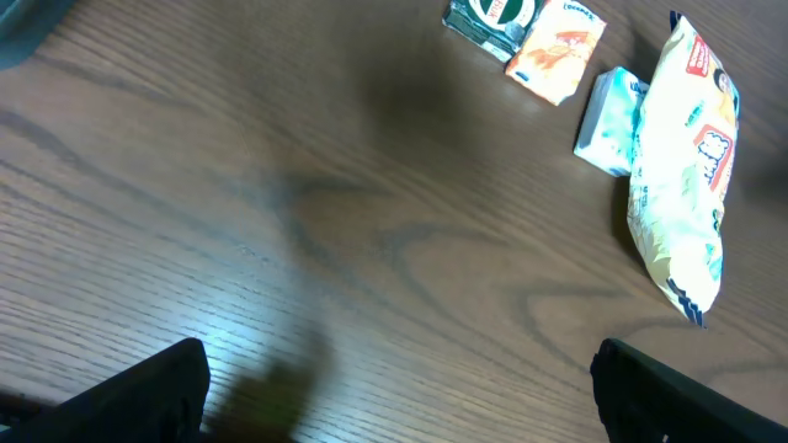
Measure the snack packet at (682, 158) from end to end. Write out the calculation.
True span ≈ 20.6 cm
Endpoints: (667, 297), (697, 32)
Span in pixels = sqrt((697 - 667)^2 + (297 - 32)^2) = 267 px
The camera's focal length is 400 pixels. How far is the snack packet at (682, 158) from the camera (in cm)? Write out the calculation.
Distance = focal length * true span / span in pixels = 400 * 20.6 / 267 = 30.9 cm
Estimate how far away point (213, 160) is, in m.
0.259
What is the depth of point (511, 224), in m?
0.312
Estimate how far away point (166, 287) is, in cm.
24.7
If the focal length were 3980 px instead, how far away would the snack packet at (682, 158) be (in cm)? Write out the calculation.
Distance = focal length * true span / span in pixels = 3980 * 20.6 / 267 = 307.1 cm
